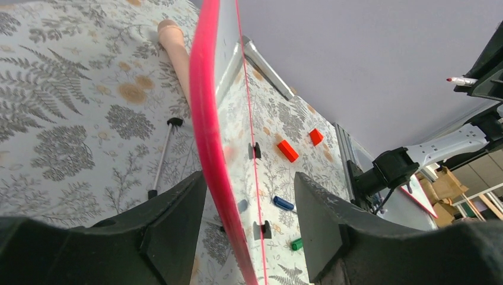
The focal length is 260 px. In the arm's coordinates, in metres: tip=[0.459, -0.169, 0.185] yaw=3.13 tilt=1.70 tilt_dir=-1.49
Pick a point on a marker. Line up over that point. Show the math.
Marker: pixel (461, 81)
Spot straight below the gripper: (141, 275)
Gap right in the picture ≈ 0.239 m
Gap up in the picture ≈ 0.196 m
Picture right, in the arm's axes = (cos(yaw), sin(yaw)) = (cos(3.13), sin(3.13)) = (-1.000, 0.012)
Picture up, in the arm's axes = (-sin(yaw), cos(yaw)) = (-0.012, -1.000)
Move = gap right × picture right + gap up × picture up = 0.239 × (-1.000, 0.012) + 0.196 × (-0.012, -1.000) = (-0.241, -0.193) m
New position = tip + move = (0.459, -0.169) + (-0.241, -0.193) = (0.218, -0.362) m
Length of the move = √((-0.241)² + (-0.193)²) = 0.309 m
Lined up to begin with (within 0.02 m)? 0.309 ≥ 0.02, so no
